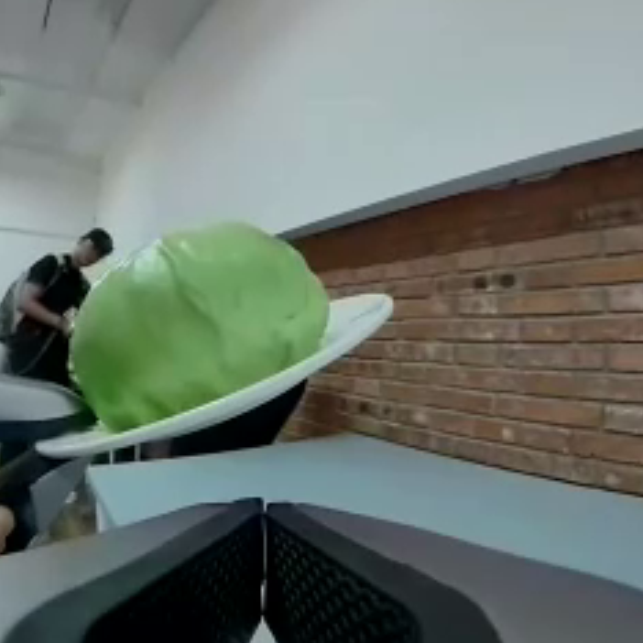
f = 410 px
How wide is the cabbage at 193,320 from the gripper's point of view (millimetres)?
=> roughly 52 mm
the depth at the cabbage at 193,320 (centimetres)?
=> roughly 12.0 cm
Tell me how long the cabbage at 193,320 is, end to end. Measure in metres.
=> roughly 0.088 m
